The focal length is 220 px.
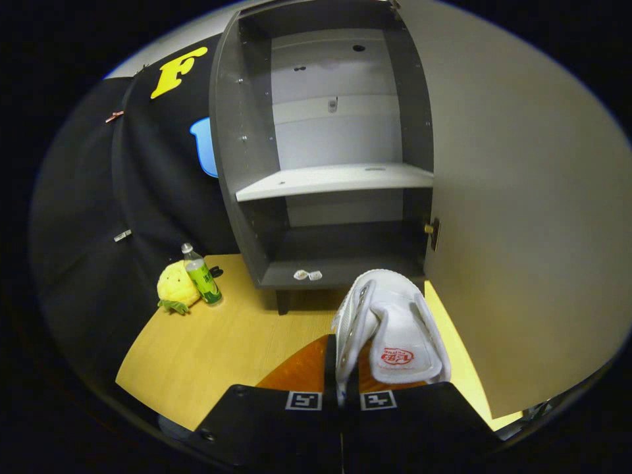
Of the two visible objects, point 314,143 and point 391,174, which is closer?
point 391,174

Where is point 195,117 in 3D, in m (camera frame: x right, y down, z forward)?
(-0.458, -0.496, 0.574)

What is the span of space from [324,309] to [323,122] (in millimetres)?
541

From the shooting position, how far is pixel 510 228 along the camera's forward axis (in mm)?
136

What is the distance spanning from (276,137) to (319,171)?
0.683ft

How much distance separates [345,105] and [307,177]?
0.958 feet

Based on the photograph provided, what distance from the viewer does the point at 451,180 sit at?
9.37 inches

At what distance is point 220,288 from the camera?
605 millimetres

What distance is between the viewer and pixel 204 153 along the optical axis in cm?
62.0

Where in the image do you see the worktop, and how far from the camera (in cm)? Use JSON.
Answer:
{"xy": [213, 349], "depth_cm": 38.4}

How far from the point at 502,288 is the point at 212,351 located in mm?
535

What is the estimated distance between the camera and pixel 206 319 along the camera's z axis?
479mm

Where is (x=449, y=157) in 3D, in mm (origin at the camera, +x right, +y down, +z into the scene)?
(173, -126, 229)

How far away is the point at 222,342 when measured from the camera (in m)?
0.403

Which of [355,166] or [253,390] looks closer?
[253,390]

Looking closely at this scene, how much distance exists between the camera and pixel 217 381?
0.301m

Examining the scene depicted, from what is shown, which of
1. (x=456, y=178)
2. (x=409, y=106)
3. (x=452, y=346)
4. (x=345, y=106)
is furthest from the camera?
(x=345, y=106)

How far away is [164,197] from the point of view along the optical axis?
2.232 feet
